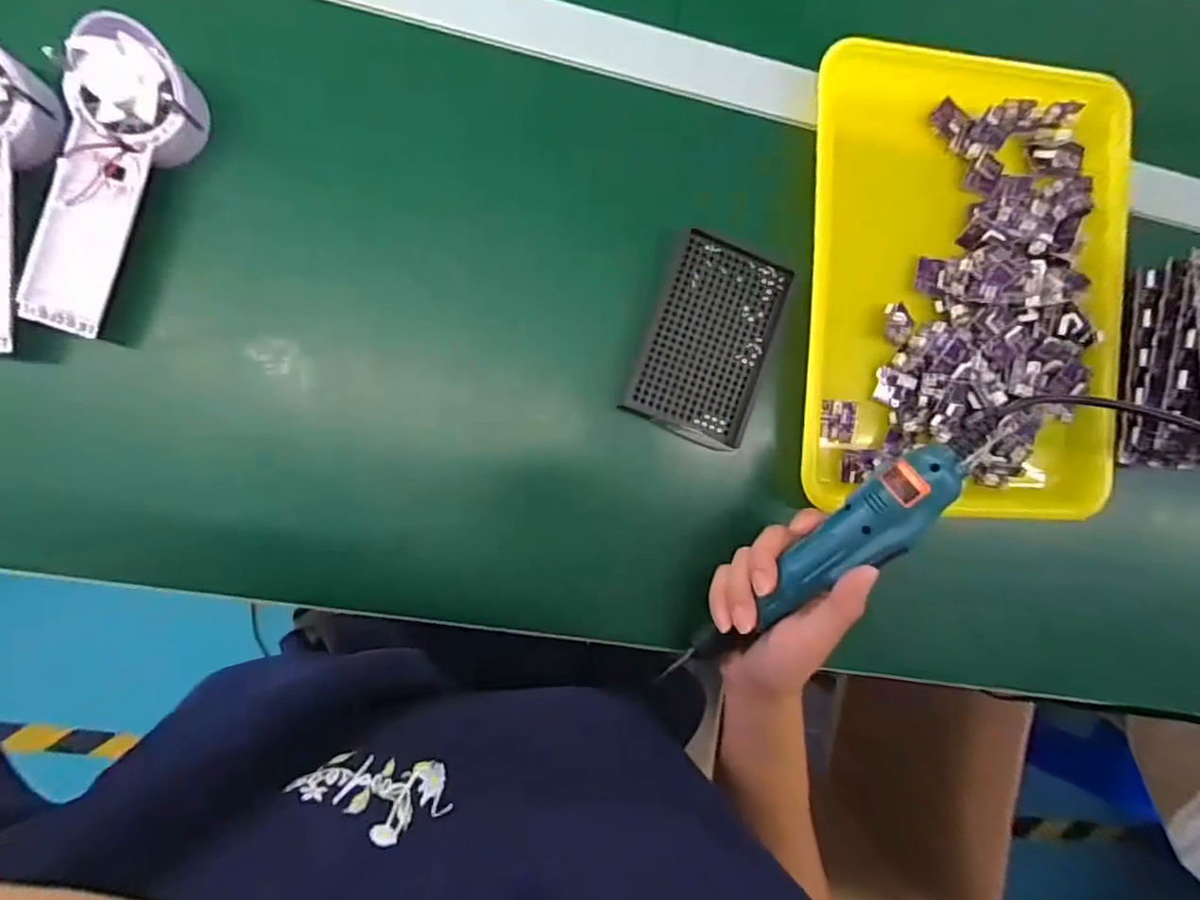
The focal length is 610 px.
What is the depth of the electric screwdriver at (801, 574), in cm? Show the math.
Edges: (665, 676), (938, 444)
Real size across the line of sight: about 22.3 cm
Apparent size = sqrt((938 - 665)^2 + (676 - 444)^2) = 358 px
Distance from the camera = focal length * real size / apparent size = 610 * 22.3 / 358 = 38.0 cm
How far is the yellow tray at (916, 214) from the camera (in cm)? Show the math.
Edges: (967, 54), (967, 517)
Real size across the line of sight: about 34.6 cm
Apparent size = 517 - 54 = 463 px
Distance from the camera = focal length * real size / apparent size = 610 * 34.6 / 463 = 45.6 cm
